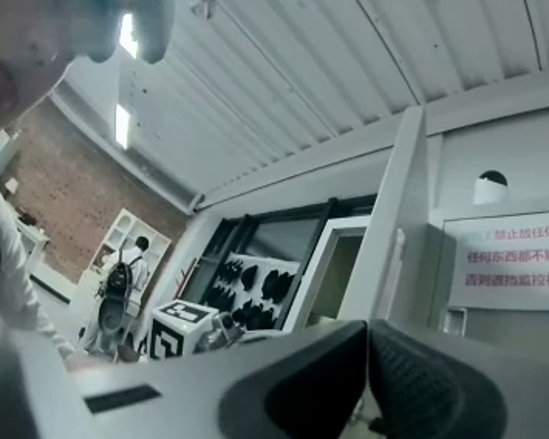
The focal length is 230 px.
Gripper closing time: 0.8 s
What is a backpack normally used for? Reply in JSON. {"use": "carrying belongings on the back"}
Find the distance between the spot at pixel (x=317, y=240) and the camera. About 5.8 feet.
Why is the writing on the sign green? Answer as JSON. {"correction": "The writing on the sign is red, not green."}
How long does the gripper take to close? The gripper takes 0.8 s to close.
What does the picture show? A tilted view of a room with a white ribbed ceiling, a brick wall, a person wearing a backpack, a cube with black-and-white markers, and a sign with red Chinese writing, with dark gripper fingers in front.
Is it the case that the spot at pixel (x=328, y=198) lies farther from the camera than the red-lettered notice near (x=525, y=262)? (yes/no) Yes.
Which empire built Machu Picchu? The Inca Empire
